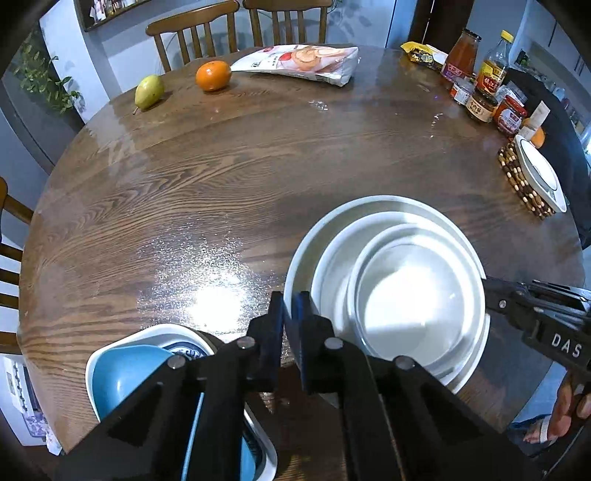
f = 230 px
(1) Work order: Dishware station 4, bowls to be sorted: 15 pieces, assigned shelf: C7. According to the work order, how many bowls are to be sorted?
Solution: The work order specifies 15 pieces.
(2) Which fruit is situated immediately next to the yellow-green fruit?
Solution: The round orange fruit.
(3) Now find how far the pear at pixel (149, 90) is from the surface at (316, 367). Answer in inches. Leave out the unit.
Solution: 17.7
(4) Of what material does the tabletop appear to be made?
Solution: The tabletop appears to be made of wood.
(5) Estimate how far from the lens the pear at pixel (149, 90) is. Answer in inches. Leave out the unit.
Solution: 10.4
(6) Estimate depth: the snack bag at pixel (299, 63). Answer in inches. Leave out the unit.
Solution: 11.1
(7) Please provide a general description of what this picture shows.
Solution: The picture shows a black gripper in front of a table holding nested white bowls, a tub of dishes, fruit, bags, jars and bottles.
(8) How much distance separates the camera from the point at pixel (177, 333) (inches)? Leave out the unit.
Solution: 5.3
